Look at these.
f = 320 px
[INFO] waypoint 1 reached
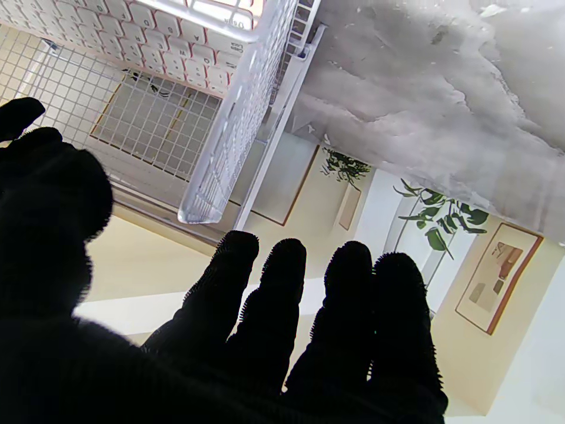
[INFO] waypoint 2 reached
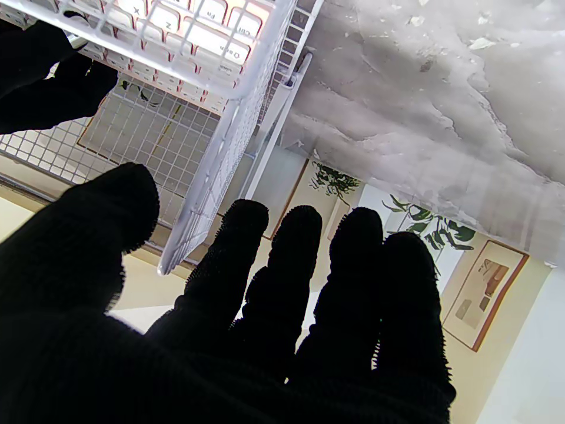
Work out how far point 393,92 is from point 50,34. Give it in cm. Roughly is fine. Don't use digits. Twenty-three centimetres
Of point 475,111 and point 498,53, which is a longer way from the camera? Point 475,111
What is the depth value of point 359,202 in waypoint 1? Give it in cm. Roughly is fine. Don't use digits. Fifty-three centimetres
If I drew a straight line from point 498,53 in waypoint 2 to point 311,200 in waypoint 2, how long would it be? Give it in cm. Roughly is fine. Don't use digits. Thirty-four centimetres
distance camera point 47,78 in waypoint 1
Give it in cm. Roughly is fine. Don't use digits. Forty-nine centimetres
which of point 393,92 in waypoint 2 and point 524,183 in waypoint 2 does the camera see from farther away Point 524,183 in waypoint 2
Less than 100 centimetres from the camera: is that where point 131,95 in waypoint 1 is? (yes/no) Yes
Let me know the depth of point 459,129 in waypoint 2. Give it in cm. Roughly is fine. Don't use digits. Twenty-seven centimetres
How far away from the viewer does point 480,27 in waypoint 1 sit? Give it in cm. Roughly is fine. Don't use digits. Twenty centimetres
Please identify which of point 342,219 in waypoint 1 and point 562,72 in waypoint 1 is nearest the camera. Point 562,72 in waypoint 1
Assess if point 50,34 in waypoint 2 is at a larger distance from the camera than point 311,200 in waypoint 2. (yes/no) No
